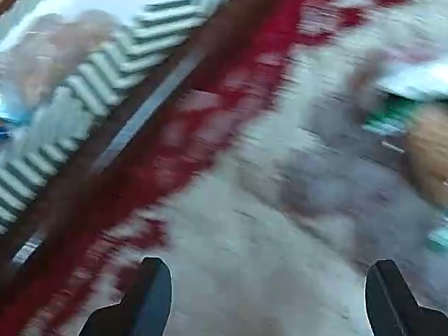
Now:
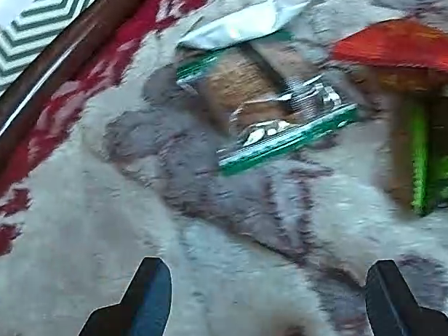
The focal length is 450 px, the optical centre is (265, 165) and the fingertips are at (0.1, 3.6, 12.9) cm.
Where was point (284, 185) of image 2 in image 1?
out of view
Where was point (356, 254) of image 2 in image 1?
out of view
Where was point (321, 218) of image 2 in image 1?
out of view
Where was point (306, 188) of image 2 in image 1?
out of view
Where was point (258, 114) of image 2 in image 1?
out of view
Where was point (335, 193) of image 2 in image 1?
out of view
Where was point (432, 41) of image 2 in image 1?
out of view
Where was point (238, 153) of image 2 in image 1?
[447, 228]
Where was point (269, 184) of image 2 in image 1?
out of view
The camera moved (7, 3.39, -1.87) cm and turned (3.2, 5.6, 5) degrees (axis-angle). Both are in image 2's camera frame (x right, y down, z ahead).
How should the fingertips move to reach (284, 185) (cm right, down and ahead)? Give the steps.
Same point in image 1: out of view, so can't triangulate
Depth: about 18.0 cm
Right of the camera = (x - centre x) * depth / focal length = (284 - 265) * 18.0 / 450 = 0.8 cm
Down from the camera = (y - centre y) * depth / focal length = (185 - 165) * 18.0 / 450 = 0.8 cm
From the fingertips = (right, down, depth) - fingertips = (0.8, 0.8, 18.0) - (0.1, 3.6, 12.9) = (0.7, -2.8, 5.1) cm
Is that point where the fingertips would close? no
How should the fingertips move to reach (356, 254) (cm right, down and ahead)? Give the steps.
Same point in image 1: out of view, so can't triangulate
Depth: about 15.9 cm
Right of the camera = (x - centre x) * depth / focal length = (356 - 265) * 15.9 / 450 = 3.2 cm
Down from the camera = (y - centre y) * depth / focal length = (254 - 165) * 15.9 / 450 = 3.1 cm
From the fingertips = (right, down, depth) - fingertips = (3.2, 3.1, 15.9) - (0.1, 3.6, 12.9) = (3.1, -0.5, 3.0) cm
Is that point where the fingertips would close? no
